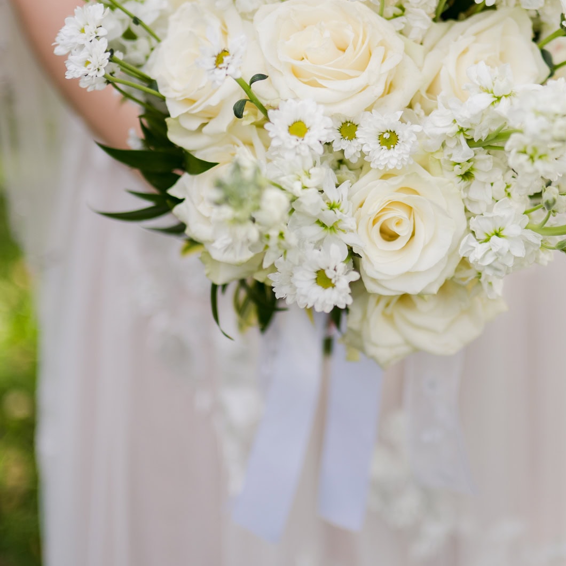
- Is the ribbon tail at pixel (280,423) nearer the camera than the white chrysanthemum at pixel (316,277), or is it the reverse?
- the white chrysanthemum
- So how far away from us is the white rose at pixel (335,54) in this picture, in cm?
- 69.7 cm
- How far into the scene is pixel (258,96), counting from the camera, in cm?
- 70.0 cm
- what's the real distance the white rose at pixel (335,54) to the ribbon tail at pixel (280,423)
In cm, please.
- 25.0 cm
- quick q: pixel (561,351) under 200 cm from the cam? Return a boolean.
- true
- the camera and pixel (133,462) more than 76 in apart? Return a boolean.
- false
